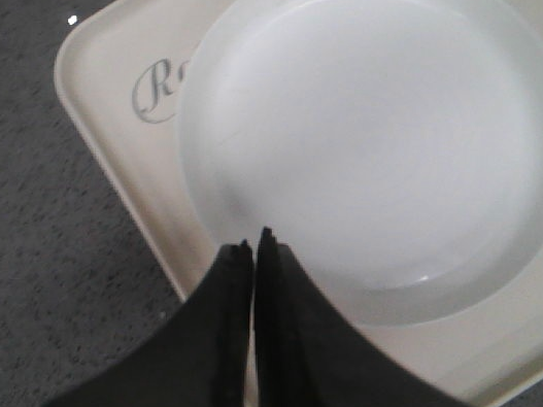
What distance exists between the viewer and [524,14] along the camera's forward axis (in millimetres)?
258

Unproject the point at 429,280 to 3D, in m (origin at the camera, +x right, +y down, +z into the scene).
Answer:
(0.074, 0.036, 0.243)

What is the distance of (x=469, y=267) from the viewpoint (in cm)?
24.2

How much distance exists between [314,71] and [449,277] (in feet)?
0.398

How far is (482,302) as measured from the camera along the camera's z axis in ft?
0.784

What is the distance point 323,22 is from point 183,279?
152 millimetres

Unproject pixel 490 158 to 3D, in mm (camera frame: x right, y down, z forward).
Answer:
(106, -22, 249)

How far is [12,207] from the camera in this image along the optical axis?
0.878ft

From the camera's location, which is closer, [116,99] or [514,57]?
[514,57]

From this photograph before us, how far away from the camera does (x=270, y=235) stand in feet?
0.422

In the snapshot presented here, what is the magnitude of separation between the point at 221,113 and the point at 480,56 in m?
0.133

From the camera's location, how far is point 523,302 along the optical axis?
24.0 centimetres

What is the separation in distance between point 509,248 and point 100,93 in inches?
8.69

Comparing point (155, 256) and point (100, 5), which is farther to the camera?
point (100, 5)

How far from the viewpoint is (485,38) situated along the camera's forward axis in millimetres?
248

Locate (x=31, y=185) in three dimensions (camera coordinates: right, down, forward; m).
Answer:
(-0.129, -0.009, 0.269)

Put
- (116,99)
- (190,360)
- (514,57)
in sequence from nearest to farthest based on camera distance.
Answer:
(190,360) < (514,57) < (116,99)

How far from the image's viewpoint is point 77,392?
0.062 m

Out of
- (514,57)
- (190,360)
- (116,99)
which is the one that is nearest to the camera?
(190,360)

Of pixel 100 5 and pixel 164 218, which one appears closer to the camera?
pixel 164 218

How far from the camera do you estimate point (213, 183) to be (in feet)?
0.851

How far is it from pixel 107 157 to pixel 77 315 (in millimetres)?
81

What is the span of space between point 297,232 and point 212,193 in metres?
0.048
